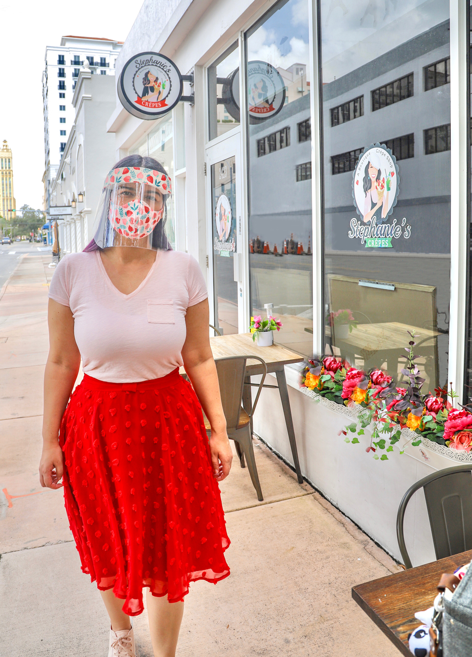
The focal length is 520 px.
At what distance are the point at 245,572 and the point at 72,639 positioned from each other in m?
0.87

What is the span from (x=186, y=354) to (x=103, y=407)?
37 centimetres

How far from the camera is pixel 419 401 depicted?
2.42 metres

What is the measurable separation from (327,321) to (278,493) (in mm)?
1194

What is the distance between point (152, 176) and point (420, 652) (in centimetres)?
146

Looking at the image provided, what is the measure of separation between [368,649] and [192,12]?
534cm

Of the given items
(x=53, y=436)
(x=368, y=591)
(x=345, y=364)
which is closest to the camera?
(x=368, y=591)

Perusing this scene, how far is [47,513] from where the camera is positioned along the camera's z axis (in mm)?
3342

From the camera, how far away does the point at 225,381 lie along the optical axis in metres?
3.12

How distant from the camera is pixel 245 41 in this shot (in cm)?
453

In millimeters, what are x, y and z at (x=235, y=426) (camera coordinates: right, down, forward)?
(-4, 608, 3246)

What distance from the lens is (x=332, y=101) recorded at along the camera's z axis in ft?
10.7

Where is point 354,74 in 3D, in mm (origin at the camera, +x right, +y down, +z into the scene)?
(681, -1462, 2996)

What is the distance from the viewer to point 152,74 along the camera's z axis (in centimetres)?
523

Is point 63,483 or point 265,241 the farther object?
point 265,241

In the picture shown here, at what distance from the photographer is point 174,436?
1682 mm

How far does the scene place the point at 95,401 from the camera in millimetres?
1665

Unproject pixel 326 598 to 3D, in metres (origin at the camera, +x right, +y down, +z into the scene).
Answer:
(0.43, 1.27, 2.46)

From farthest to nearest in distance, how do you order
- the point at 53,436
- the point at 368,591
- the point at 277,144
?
1. the point at 277,144
2. the point at 53,436
3. the point at 368,591

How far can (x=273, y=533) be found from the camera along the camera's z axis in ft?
9.89

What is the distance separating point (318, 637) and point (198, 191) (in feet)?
14.7

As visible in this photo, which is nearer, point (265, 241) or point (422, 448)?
point (422, 448)
